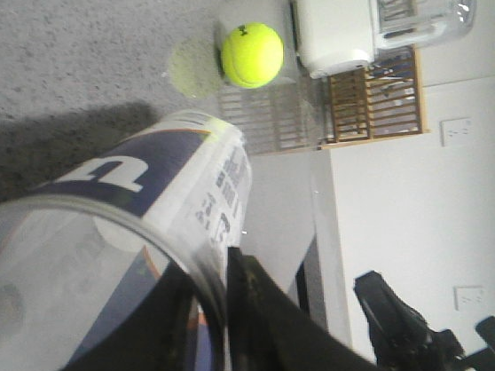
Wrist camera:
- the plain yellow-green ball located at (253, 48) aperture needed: 6.4 centimeters
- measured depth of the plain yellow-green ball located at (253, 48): 43.3 centimeters
